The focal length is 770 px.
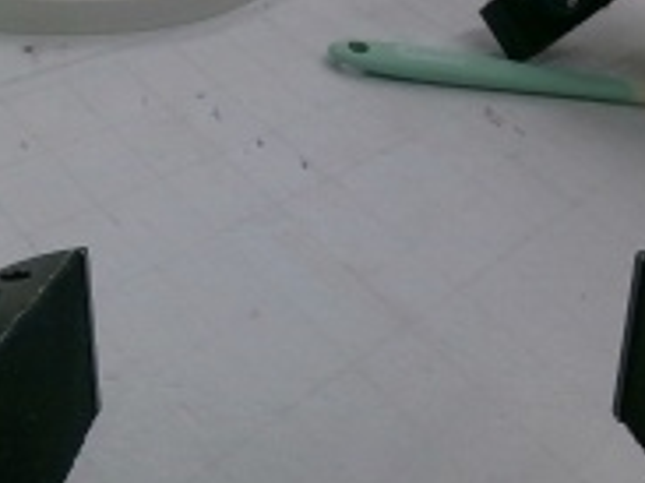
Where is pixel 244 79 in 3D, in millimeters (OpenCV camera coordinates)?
(-25, -51, 241)

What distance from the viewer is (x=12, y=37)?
0.229 meters

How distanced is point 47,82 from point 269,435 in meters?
0.125

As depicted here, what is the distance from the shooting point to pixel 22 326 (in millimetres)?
79

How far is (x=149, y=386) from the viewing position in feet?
0.516

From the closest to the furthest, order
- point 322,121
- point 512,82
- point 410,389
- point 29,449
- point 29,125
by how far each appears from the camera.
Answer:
1. point 29,449
2. point 410,389
3. point 29,125
4. point 322,121
5. point 512,82

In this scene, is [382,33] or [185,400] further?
[382,33]

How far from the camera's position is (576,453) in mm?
171

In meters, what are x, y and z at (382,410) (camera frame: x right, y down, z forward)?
(0.013, 0.037, 0.166)

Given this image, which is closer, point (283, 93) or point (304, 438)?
point (304, 438)

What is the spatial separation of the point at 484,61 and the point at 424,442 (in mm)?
148

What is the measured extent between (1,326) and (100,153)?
13.2cm

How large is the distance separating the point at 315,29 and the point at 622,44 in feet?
0.428

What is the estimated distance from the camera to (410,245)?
0.673 ft

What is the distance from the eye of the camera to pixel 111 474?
14.2 centimetres

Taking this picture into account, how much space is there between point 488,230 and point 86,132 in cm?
11.4

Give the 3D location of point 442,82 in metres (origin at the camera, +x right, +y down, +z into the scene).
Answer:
(0.040, -0.054, 0.263)

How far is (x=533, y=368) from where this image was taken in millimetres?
185

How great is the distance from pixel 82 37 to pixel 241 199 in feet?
0.271

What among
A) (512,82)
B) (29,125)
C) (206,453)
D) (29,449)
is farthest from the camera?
(512,82)

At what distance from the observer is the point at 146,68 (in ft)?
0.765

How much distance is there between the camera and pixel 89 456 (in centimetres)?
14.4

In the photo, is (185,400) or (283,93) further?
(283,93)
